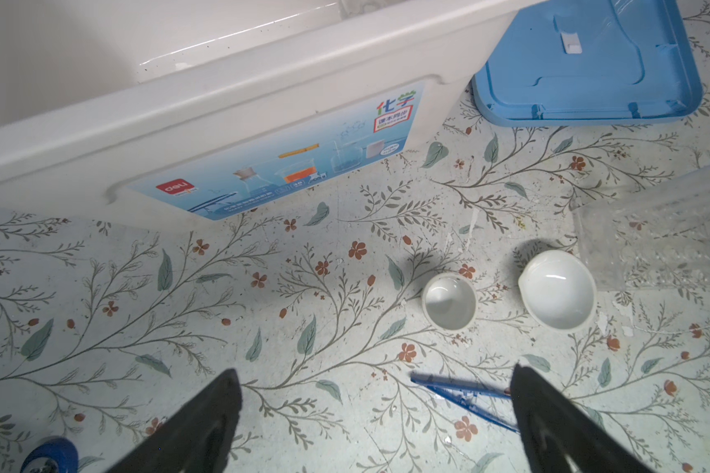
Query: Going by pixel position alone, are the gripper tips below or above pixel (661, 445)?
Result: The gripper tips appear above pixel (661, 445) in the photo.
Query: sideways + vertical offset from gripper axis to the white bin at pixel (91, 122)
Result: The sideways and vertical offset from the gripper's axis to the white bin at pixel (91, 122) is 9.7 centimeters to the left and 7.4 centimeters up.
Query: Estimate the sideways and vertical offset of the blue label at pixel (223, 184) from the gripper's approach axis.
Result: To center the blue label at pixel (223, 184) on the tool axis, the gripper moves 10.3 centimeters to the left and 2.5 centimeters up.
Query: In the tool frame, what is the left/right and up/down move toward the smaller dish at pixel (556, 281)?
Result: It's 16.5 centimeters to the right and 6.8 centimeters down.
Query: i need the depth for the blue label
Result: Its depth is about 19.1 centimeters.
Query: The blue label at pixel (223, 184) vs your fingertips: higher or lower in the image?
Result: In the image, the blue label at pixel (223, 184) appears higher than the fingertips.
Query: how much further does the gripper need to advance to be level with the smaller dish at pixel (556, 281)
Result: 14.1 centimeters more.
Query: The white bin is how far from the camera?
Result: It's roughly 9.6 centimeters from the lens.
